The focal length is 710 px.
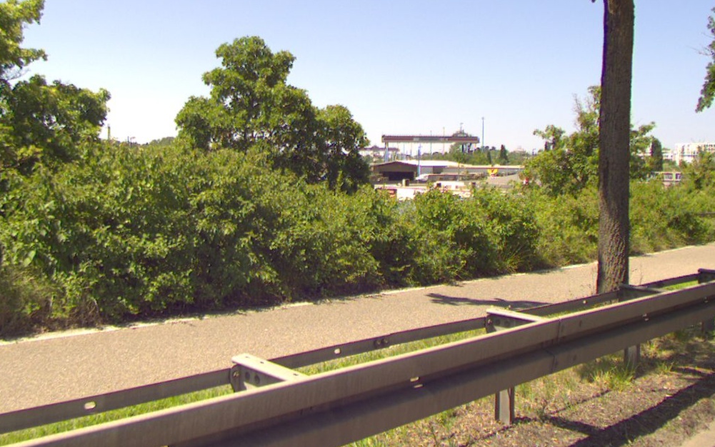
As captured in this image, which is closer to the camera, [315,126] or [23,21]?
[23,21]

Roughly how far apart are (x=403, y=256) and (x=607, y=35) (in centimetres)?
401

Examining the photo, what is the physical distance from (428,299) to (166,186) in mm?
3376

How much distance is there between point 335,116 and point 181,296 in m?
10.7

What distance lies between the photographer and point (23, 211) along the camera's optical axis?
20.5ft

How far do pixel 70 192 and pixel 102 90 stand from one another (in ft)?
11.1

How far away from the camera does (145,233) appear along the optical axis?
7011mm

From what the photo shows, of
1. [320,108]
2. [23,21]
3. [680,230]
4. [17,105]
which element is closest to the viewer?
[17,105]

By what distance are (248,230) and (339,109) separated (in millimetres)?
8633

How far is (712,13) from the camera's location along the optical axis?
16.9 meters

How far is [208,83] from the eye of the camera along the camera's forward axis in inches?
662

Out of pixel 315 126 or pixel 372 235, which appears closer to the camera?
pixel 372 235

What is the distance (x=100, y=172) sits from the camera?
22.9ft

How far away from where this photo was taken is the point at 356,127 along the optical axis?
17.3 metres

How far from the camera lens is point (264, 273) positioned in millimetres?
7541

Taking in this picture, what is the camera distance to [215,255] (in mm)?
7385

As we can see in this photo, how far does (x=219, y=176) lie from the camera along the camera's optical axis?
25.8 ft

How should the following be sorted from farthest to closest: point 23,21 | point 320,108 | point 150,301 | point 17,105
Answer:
point 320,108, point 23,21, point 17,105, point 150,301

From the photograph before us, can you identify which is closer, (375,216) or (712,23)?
(375,216)

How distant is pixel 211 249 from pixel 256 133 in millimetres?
10760

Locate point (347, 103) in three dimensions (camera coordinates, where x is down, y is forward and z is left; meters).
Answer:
(-2.93, 18.13, 0.29)

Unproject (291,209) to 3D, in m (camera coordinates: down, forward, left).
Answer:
(-0.15, 8.33, 0.79)

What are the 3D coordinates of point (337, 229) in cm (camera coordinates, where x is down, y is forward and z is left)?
(7, 900, 27)
